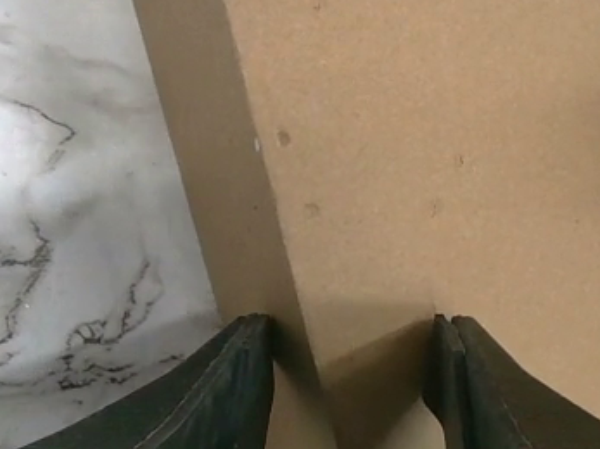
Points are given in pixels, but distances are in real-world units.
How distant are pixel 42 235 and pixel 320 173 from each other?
71 millimetres

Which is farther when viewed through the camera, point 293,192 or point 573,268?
point 573,268

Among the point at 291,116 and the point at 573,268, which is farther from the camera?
the point at 573,268

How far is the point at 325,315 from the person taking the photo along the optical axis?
131mm

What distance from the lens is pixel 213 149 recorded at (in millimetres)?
147

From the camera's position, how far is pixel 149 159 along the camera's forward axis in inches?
6.93

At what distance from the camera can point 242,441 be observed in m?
0.122

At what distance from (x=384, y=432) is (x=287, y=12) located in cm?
8.5

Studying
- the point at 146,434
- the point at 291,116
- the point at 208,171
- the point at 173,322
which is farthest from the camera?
the point at 173,322

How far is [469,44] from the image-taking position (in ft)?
0.477

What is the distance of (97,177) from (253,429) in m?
0.074

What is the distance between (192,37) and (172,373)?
69 millimetres

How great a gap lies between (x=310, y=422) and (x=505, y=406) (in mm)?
63

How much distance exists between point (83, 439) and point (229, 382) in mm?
34

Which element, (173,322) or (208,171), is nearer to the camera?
(208,171)

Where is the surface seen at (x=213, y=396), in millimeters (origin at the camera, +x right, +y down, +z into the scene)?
(-13, 26, 103)

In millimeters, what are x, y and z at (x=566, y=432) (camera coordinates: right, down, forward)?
(32, 25, 78)

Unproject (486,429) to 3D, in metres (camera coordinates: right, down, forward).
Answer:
(0.026, 0.029, 0.093)

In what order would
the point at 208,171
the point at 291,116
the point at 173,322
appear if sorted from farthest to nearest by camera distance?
the point at 173,322 > the point at 208,171 > the point at 291,116

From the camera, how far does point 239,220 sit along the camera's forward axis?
145mm

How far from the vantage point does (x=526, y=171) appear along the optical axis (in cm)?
15.4

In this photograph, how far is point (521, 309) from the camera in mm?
155

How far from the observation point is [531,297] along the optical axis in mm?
157
